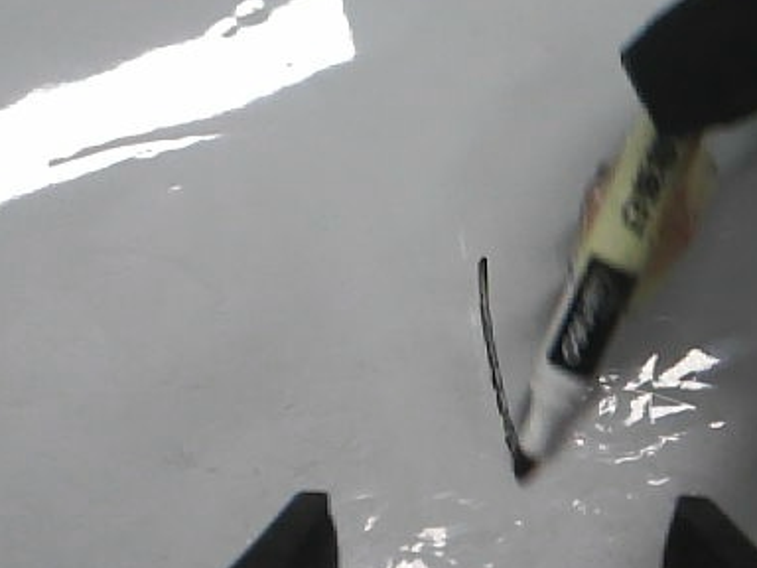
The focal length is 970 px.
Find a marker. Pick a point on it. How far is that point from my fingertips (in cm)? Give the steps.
Where the fingertips would meet: pixel (496, 562), depth ≈ 11.6 cm
Marker: pixel (653, 166), depth ≈ 21.5 cm
Ahead = object depth - fingertip depth = 21.5 - 11.6 = 9.9 cm
Right of the fingertips ≈ 3.4 cm
Down from the fingertips ≈ -5.9 cm
Distance = √(ahead² + right² + down²) = √(9.9² + 3.4² + (-5.9)²) = 12.0 cm
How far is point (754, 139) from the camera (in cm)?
31.0
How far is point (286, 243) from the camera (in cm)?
23.1
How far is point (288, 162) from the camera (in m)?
0.237
